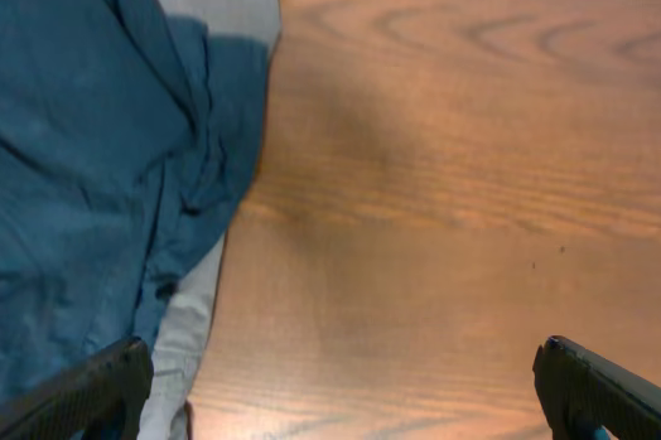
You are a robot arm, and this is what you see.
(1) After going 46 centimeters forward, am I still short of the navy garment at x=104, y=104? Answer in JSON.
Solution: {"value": false}
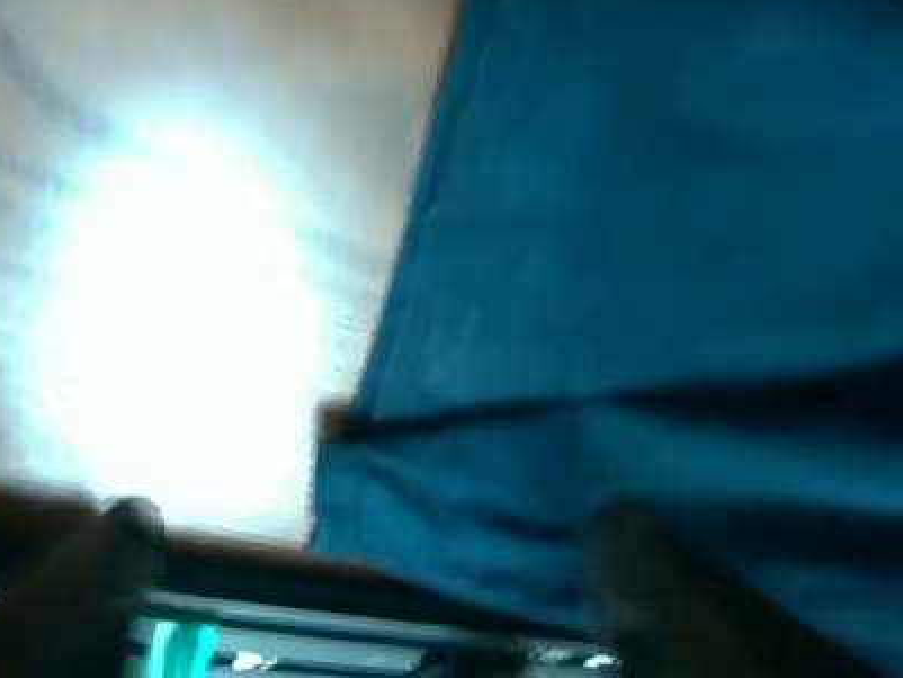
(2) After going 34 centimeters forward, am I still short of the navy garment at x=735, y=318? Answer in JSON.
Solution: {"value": false}
